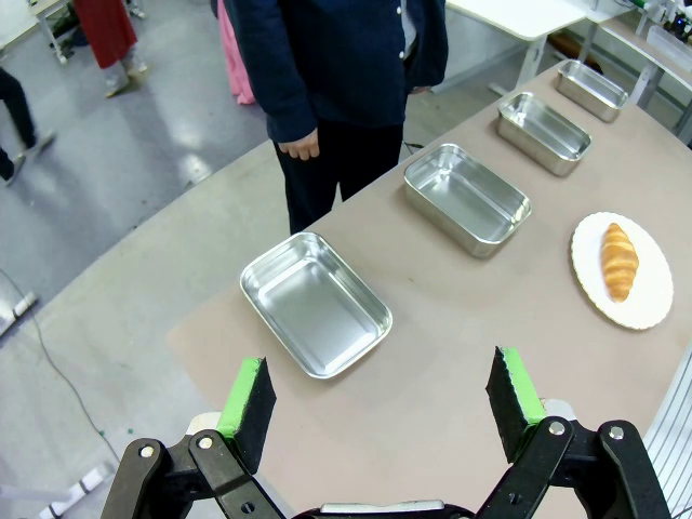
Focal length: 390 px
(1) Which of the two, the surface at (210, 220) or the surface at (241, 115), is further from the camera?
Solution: The surface at (241, 115) is more distant.
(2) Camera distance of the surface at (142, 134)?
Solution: That's 2.08 metres.
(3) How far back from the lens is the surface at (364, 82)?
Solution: It's roughly 0.67 metres from the lens.
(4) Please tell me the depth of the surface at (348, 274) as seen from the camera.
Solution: About 0.51 metres from the camera.
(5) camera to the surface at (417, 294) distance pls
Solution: 0.54 metres.
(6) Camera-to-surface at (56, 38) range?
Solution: The surface at (56, 38) sits about 3.04 metres away.
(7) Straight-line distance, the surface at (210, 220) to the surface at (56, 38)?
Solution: roughly 3.82 metres
